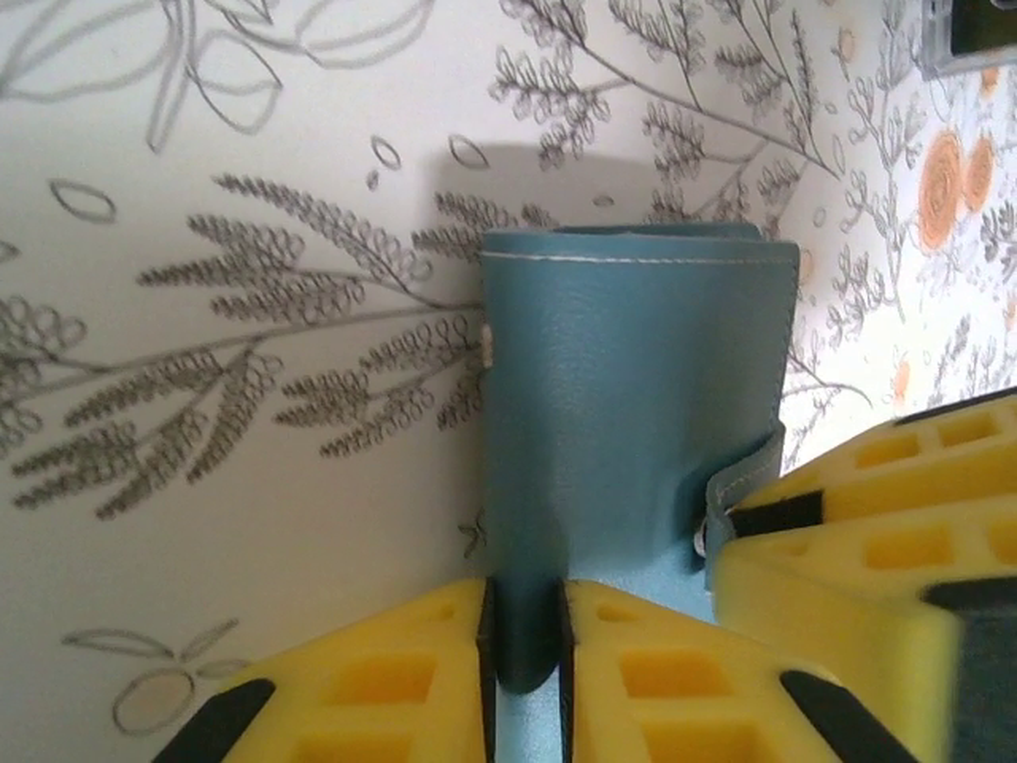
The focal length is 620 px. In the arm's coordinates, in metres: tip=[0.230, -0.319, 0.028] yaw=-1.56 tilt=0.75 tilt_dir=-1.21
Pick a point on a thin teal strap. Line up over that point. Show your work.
Thin teal strap: at (739, 477)
Where the gripper would land: (525, 609)
Gap right in the image ≈ 0.044 m
Gap up in the image ≈ 0.012 m
Image right, in the arm's axes = (cos(yaw), sin(yaw)) = (cos(-1.56), sin(-1.56)) = (0.011, -1.000)
Image up, in the arm's axes = (-sin(yaw), cos(yaw)) = (1.000, 0.011)
Move = gap right * image right + gap up * image up = 0.044 * (0.011, -1.000) + 0.012 * (1.000, 0.011) = (0.012, -0.044) m
Goal = tip + move = (0.230, -0.319) + (0.012, -0.044) = (0.242, -0.363) m
Length of the move = sqrt(0.012^2 + (-0.044)^2) = 0.046 m
Already lined up (within 0.02 m)? 0.046 >= 0.02, so no
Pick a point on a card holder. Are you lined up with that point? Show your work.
Card holder: at (636, 382)
Where the gripper would land: (525, 609)
Gap right in the image ≈ 0.015 m
Gap up in the image ≈ 0.034 m
Image right, in the arm's axes = (cos(yaw), sin(yaw)) = (cos(-1.56), sin(-1.56)) = (0.011, -1.000)
Image up, in the arm's axes = (-sin(yaw), cos(yaw)) = (1.000, 0.011)
Move = gap right * image right + gap up * image up = 0.015 * (0.011, -1.000) + 0.034 * (1.000, 0.011) = (0.034, -0.015) m
Goal = tip + move = (0.230, -0.319) + (0.034, -0.015) = (0.264, -0.334) m
Length of the move = sqrt(0.034^2 + (-0.015)^2) = 0.037 m
Lined up (within 0.02 m)? 0.037 >= 0.02, so no
